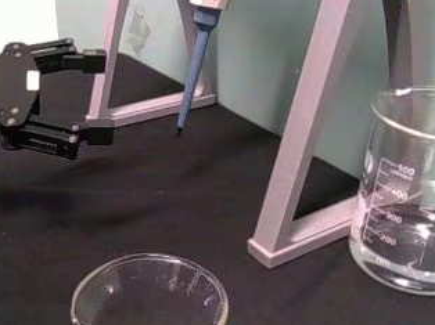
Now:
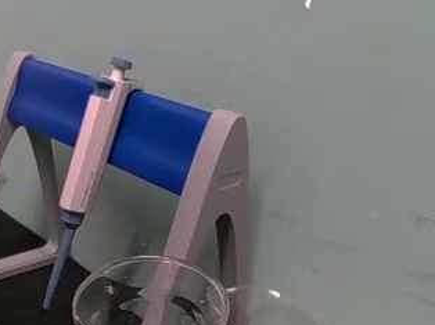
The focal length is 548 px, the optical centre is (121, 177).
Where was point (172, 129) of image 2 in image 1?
out of view
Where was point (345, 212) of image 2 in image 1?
out of view
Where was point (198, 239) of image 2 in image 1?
[357, 11]
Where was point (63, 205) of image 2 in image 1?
[193, 2]
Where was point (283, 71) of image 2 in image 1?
out of view
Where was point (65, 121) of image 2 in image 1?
out of view
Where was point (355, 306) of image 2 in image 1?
out of view
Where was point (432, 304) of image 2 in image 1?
out of view
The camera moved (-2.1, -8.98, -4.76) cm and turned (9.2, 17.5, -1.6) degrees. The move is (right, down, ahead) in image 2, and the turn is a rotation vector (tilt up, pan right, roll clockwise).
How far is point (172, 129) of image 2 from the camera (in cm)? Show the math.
Same point in image 1: out of view, so can't triangulate
Depth: about 43.7 cm
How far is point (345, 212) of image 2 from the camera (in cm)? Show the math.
Same point in image 1: out of view, so can't triangulate
Depth: about 43.7 cm
